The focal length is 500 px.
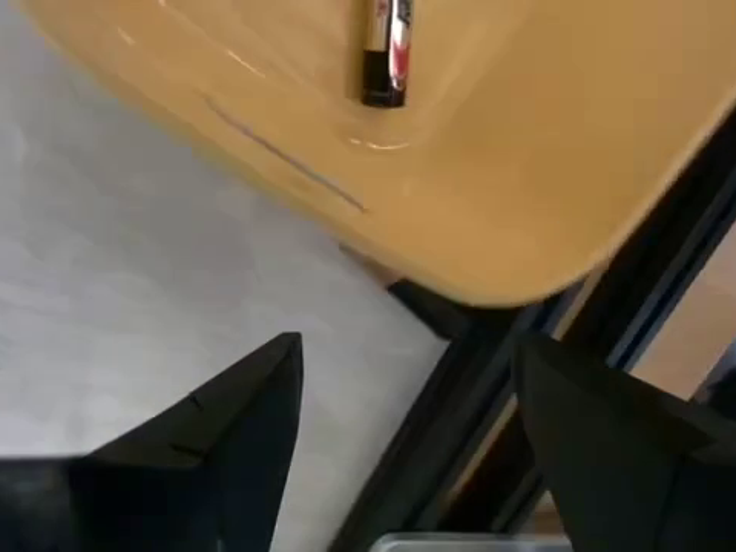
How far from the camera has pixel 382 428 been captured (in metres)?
0.18

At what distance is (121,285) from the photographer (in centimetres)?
12.3

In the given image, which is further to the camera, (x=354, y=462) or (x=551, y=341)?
(x=354, y=462)

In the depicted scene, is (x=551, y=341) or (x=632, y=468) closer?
(x=632, y=468)

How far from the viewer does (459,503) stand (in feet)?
0.68

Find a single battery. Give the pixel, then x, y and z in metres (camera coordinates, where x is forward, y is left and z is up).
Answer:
[388,52], at (0.115, -0.005, 0.052)

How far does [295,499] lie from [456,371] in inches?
2.95

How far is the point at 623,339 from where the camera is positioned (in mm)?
197

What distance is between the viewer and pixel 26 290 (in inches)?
4.49

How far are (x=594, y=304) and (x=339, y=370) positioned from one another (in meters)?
0.10

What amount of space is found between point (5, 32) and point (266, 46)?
5.0 centimetres

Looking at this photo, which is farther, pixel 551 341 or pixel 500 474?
pixel 500 474

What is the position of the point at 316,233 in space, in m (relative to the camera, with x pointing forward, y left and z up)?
(0.141, 0.015, 0.012)

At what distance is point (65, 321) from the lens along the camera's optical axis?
12.1 centimetres

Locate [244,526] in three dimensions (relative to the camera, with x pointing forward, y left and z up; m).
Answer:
(0.070, 0.018, -0.036)

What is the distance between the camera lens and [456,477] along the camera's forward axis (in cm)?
19.6

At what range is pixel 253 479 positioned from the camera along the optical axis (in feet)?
0.24

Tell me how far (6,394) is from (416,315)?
0.12 m
